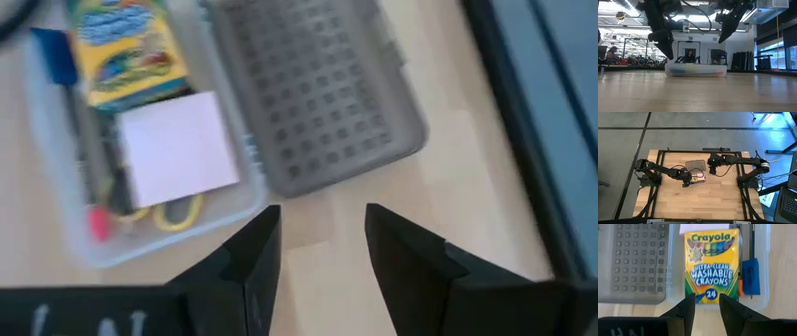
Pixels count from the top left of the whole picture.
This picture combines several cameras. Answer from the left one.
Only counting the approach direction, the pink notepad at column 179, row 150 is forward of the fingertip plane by 5 in.
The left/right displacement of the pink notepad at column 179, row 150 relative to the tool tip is 4 in left.
